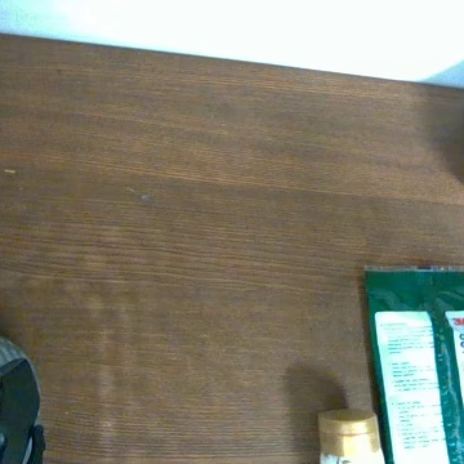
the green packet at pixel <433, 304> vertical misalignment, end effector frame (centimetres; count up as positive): -16.8
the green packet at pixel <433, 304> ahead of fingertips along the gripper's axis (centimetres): 26.1
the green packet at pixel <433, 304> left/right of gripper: right
